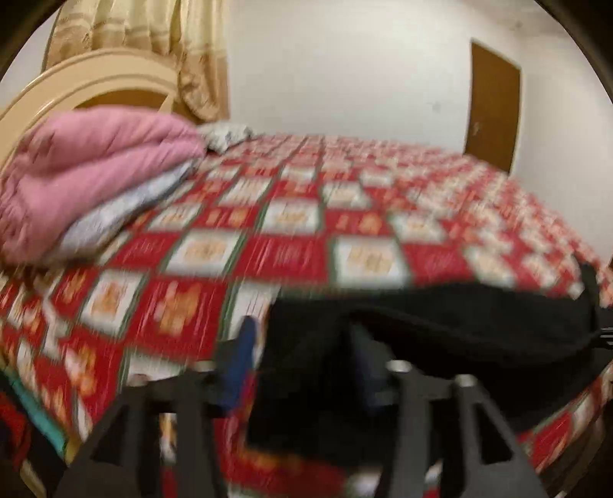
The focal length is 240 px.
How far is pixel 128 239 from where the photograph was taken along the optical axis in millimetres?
291

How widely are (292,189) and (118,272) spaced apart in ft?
1.121

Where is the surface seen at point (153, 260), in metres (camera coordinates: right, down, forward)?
(-0.184, -0.001, 0.254)

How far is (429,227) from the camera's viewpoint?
33.5 cm

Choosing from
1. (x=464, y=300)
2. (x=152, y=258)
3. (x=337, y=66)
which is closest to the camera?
(x=464, y=300)

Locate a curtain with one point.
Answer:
(172, 42)

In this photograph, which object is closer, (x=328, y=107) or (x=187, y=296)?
(x=187, y=296)

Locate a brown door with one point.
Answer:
(494, 104)

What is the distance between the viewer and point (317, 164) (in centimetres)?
61.1

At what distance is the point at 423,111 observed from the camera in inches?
70.77

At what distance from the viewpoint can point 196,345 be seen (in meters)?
0.172

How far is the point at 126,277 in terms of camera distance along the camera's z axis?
0.228 metres

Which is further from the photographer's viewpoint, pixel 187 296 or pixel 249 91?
pixel 249 91

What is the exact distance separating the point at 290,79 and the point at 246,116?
0.565 metres

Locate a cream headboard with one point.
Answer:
[77, 81]

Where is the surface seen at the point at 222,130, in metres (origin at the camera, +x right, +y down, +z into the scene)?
(-0.328, -0.556, 0.841)

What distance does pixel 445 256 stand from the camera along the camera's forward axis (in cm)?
27.0

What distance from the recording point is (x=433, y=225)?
34.4cm

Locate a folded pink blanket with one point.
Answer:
(88,169)

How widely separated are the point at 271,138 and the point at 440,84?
2.051 m

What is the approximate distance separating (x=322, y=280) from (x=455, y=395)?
185 millimetres
